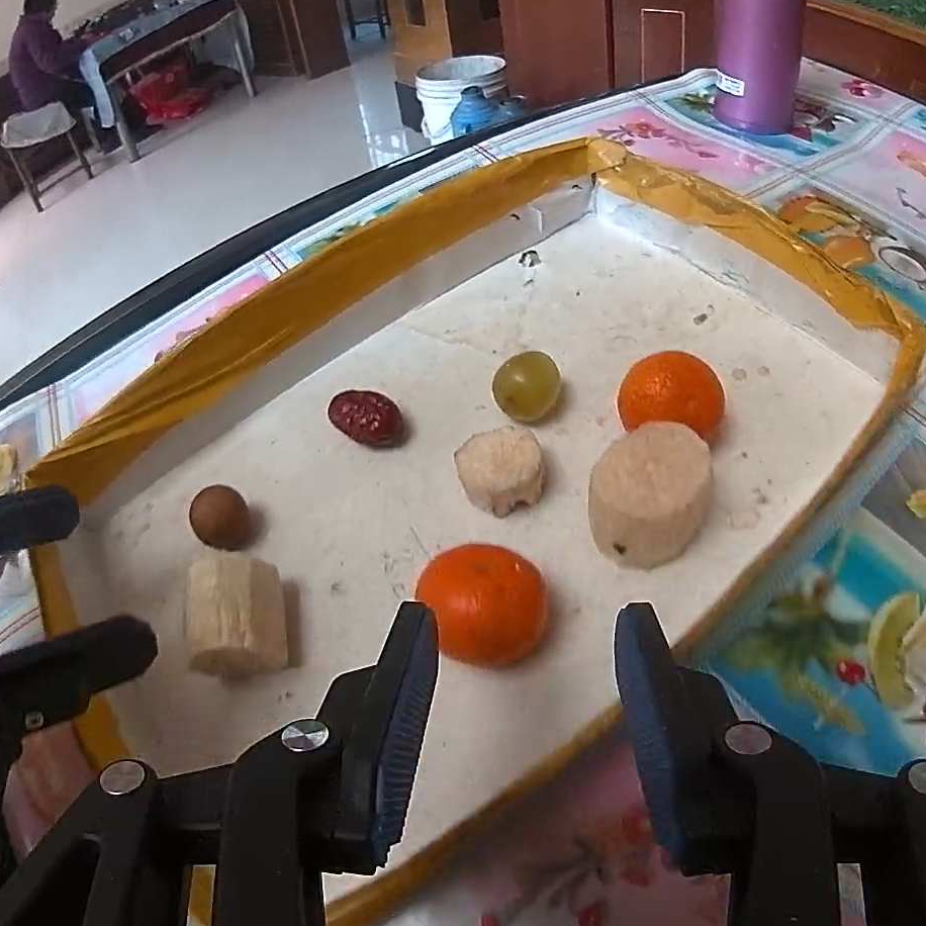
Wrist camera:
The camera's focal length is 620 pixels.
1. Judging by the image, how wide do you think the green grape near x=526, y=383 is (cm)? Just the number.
2.4
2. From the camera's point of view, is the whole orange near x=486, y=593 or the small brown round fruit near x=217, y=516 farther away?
small brown round fruit
